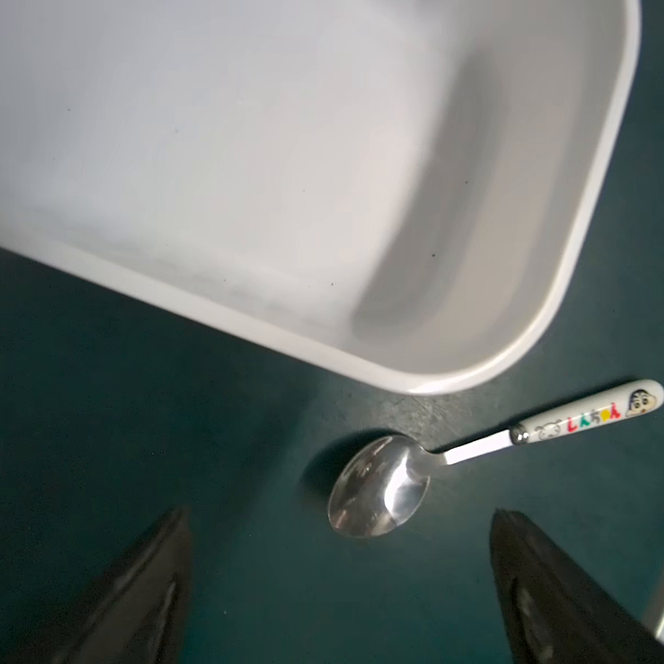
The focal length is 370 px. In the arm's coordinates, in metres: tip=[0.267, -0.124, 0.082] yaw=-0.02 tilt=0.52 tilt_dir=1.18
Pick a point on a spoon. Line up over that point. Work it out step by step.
Spoon: at (383, 482)
Where the gripper would land: (314, 447)
Error right in the image ~ 0.025 m
Error up in the image ~ -0.009 m
Image right, in the arm's axes = (cos(yaw), sin(yaw)) = (cos(-0.02), sin(-0.02)) = (1.000, -0.020)
Image up, in the arm's axes = (-sin(yaw), cos(yaw)) = (0.020, 1.000)
Move = error right * image right + error up * image up = 0.025 * (1.000, -0.020) + (-0.009) * (0.020, 1.000) = (0.025, -0.009) m
Target = tip + move = (0.267, -0.124) + (0.025, -0.009) = (0.292, -0.133) m
Distance to move = sqrt(0.025**2 + (-0.009)**2) = 0.027 m
Lined up to begin with (within 0.02 m)? 0.027 >= 0.02, so no
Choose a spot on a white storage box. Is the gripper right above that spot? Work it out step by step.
White storage box: at (324, 174)
Where the gripper would land: (314, 447)
Error right in the image ~ 0.005 m
Error up in the image ~ 0.111 m
Image right, in the arm's axes = (cos(yaw), sin(yaw)) = (cos(-0.02), sin(-0.02)) = (1.000, -0.020)
Image up, in the arm's axes = (-sin(yaw), cos(yaw)) = (0.020, 1.000)
Move = error right * image right + error up * image up = 0.005 * (1.000, -0.020) + 0.111 * (0.020, 1.000) = (0.007, 0.111) m
Target = tip + move = (0.267, -0.124) + (0.007, 0.111) = (0.274, -0.013) m
Distance to move = sqrt(0.007**2 + 0.111**2) = 0.111 m
Lined up (within 0.02 m)? 0.111 >= 0.02, so no
